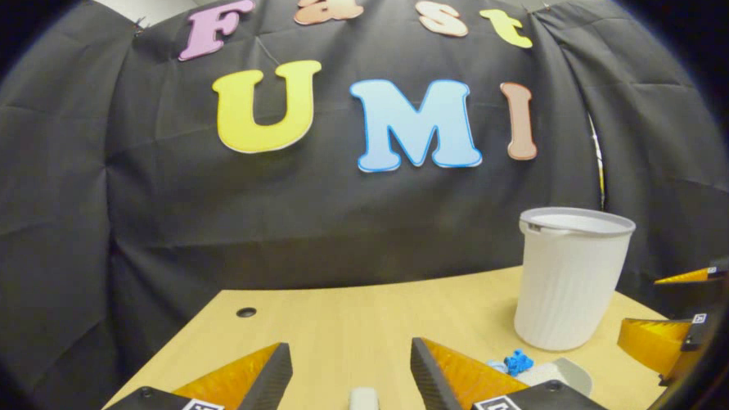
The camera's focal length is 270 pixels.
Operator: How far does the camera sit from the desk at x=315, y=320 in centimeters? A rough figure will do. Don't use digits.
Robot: Fifty-four centimetres.
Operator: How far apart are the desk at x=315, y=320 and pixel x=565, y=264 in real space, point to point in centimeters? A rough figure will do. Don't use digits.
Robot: Fifty-three centimetres.
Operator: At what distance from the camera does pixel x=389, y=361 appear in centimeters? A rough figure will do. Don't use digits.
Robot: Thirty-eight centimetres.
